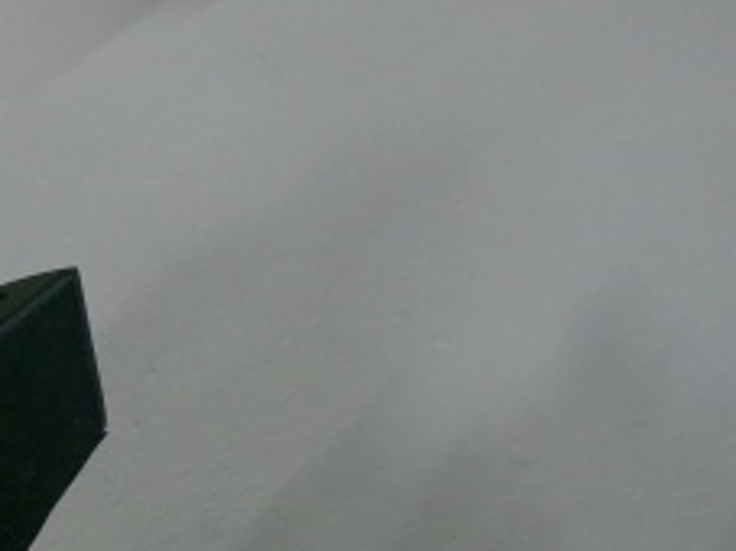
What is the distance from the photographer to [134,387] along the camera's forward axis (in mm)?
155

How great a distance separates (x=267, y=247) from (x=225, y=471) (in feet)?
0.178

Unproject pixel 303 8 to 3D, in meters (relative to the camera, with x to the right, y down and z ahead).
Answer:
(-0.019, -0.079, 0.213)

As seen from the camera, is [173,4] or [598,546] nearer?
[598,546]

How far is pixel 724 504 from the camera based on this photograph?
12.6 centimetres

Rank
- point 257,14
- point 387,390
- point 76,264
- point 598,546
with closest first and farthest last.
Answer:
point 598,546 < point 387,390 < point 76,264 < point 257,14

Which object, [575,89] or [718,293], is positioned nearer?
[718,293]

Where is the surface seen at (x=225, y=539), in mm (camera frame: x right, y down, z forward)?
(-28, 52, 135)

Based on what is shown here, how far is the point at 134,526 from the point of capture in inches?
5.45

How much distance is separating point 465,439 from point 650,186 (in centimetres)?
7.6

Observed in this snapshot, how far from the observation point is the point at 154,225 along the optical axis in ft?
0.581

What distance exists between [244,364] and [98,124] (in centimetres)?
8.9

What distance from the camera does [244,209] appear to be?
176mm

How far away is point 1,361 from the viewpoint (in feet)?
0.249

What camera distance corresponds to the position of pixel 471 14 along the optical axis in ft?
0.666

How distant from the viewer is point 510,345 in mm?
148

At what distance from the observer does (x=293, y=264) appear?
0.166 metres

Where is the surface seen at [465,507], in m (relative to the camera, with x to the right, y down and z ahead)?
(0.019, 0.045, 0.132)

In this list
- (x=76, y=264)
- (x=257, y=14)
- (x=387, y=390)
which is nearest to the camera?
(x=387, y=390)

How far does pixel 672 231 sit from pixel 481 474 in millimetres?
71

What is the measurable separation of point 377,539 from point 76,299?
7.3 cm

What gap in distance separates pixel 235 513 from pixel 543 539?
0.196 ft
